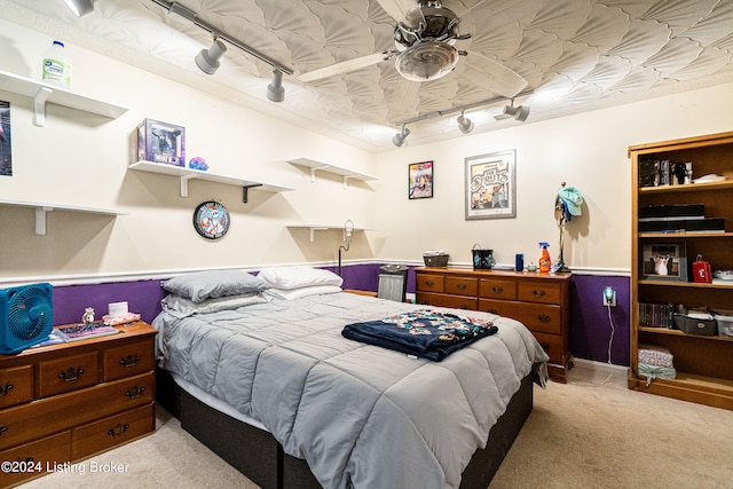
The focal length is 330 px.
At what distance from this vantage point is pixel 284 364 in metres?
1.55

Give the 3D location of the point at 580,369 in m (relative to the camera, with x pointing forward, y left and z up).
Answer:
(3.34, -2.18, -1.27)

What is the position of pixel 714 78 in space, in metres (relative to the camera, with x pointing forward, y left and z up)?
(2.74, -2.92, 1.39)

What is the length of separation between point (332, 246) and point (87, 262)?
250 centimetres

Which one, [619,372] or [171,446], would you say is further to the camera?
[619,372]

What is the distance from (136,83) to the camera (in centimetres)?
255

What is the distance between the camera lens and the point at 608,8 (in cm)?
190

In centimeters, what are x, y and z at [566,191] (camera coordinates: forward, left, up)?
(339, -207, 55)

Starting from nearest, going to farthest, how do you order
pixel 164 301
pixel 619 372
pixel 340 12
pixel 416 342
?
pixel 416 342 < pixel 340 12 < pixel 164 301 < pixel 619 372

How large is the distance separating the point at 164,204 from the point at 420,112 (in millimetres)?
2618

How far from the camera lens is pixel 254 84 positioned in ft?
9.41

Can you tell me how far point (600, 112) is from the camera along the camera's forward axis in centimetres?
333

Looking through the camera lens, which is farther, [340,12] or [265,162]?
[265,162]

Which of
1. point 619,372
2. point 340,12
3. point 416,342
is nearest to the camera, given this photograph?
point 416,342

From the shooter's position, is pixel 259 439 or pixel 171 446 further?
pixel 171 446

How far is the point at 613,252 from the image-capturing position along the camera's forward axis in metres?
3.28

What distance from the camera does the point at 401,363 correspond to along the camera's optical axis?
1.49 m

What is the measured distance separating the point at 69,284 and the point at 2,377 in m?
0.74

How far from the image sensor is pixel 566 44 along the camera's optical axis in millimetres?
2250

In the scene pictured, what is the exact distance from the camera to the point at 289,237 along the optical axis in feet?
12.2

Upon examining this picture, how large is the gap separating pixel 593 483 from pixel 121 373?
281cm

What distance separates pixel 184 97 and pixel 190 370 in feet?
7.42

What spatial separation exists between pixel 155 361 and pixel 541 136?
13.8 ft
